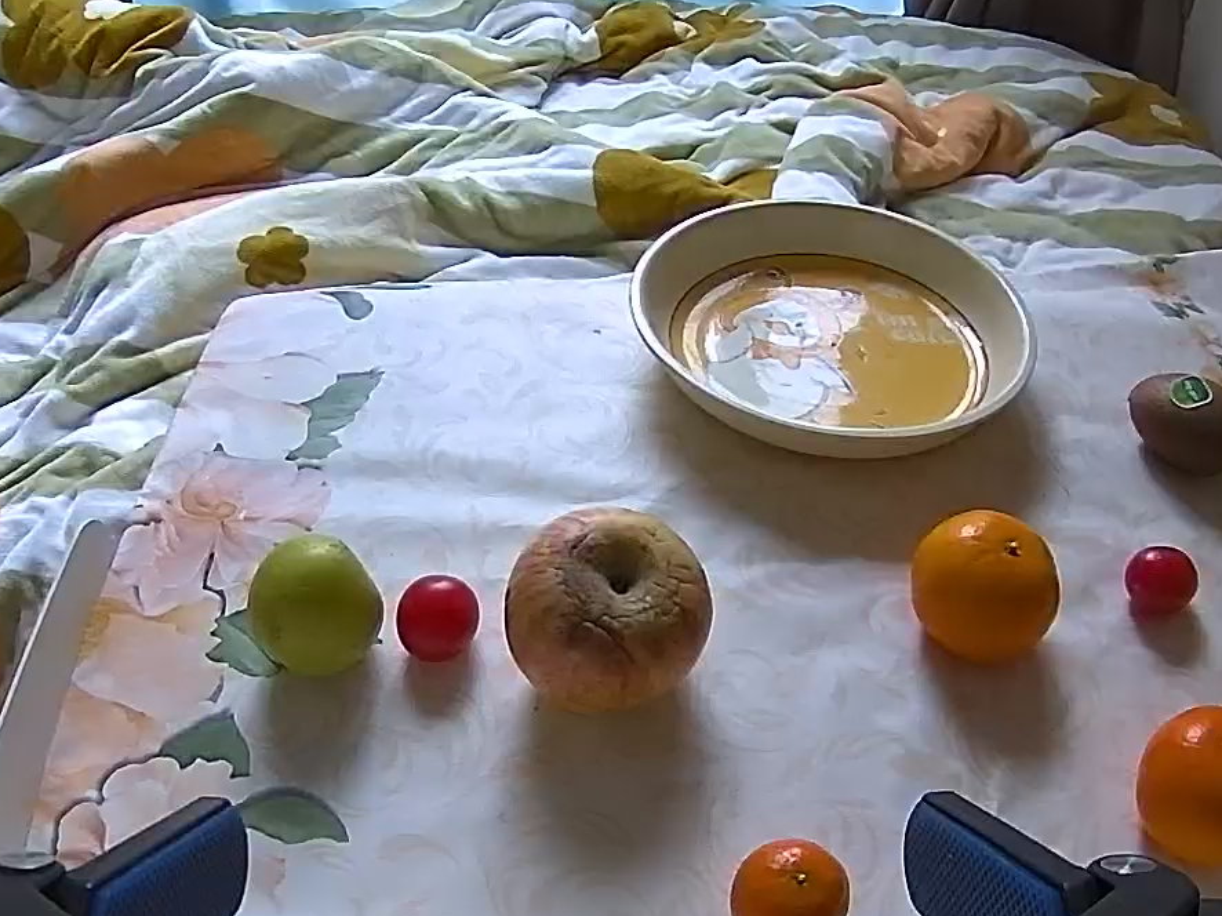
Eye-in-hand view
Q: If this photo were rotated a quarter turn anticlockwise, which part would the kiwi end up in, top or bottom?
A: top
Q: Suppose the red cherry tomato near (436, 614) leans over sideways onto the kiwi. Which side of the red cherry tomato near (436, 614) should be propped, right or left, camera's view?
A: right
Q: If the arm on the image's right takes whichever of the two is further right, which does it take, the green apple near (313, 606) or the wrinkled apple near (608, 610)?
A: the wrinkled apple
Q: With image x growing to the right, if the target is the green apple near (313, 606) and the gripper is at the wrinkled apple near (608, 610), is the error (target x minus gripper x) negative or positive?
A: negative
Q: Comparing the wrinkled apple near (608, 610) with the red cherry tomato near (436, 614), is it an error to call the wrinkled apple near (608, 610) the smaller one?
A: yes
Q: Which vertical edge of the frame is the closest one to the empty cream bowl near (833, 345), right or left?
A: right
